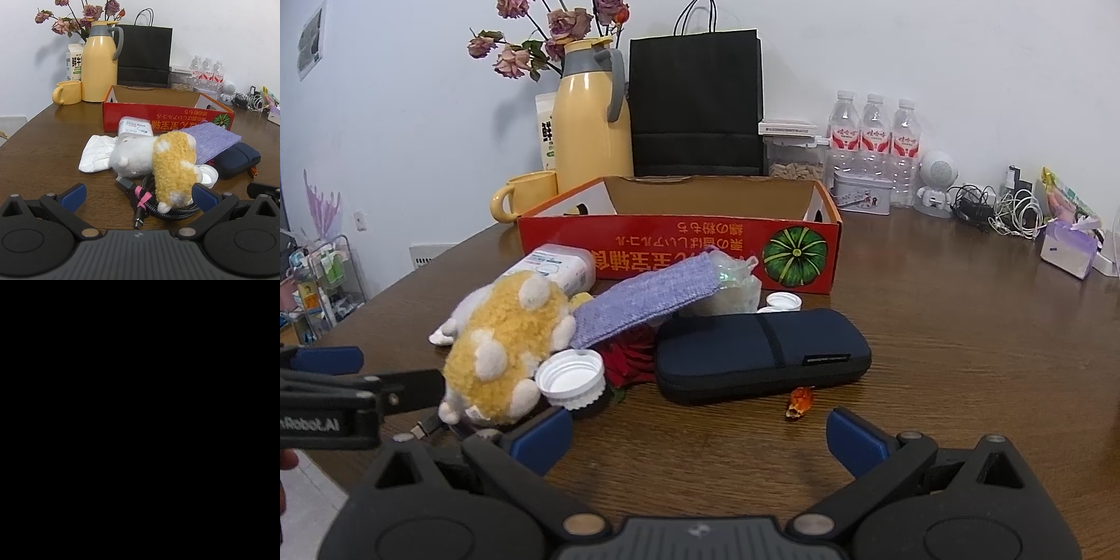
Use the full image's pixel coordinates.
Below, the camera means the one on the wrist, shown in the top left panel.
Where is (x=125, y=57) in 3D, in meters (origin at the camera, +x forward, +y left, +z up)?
(0.655, 0.062, 0.357)

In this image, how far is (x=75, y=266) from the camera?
1.50 inches

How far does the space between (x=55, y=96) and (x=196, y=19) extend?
76.0 cm

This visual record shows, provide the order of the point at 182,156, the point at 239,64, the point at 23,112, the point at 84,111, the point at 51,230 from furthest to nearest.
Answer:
1. the point at 23,112
2. the point at 239,64
3. the point at 84,111
4. the point at 182,156
5. the point at 51,230

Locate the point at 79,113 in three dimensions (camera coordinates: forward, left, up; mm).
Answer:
(483, 186, 83)

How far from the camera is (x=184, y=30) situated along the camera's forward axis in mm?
683

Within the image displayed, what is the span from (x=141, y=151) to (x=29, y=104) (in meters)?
0.93

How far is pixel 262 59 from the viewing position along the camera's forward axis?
72.8 centimetres

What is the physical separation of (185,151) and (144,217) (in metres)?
0.09

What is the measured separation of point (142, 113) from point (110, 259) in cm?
32.9

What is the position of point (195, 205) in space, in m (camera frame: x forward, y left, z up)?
(0.179, -0.066, -0.078)

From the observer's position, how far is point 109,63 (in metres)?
0.54

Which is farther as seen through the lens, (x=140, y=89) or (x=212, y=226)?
(x=140, y=89)

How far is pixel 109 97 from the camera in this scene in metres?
0.43

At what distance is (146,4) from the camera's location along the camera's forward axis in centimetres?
61.6

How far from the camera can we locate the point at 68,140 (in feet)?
1.08

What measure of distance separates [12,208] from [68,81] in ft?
2.05

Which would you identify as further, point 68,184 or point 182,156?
point 68,184

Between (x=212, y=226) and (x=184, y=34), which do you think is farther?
(x=184, y=34)

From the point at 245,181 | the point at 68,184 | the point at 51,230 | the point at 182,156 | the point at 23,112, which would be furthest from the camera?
the point at 23,112

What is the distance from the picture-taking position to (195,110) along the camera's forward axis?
361 millimetres

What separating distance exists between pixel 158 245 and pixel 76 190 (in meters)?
0.09

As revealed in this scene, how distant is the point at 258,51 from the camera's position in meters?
0.71
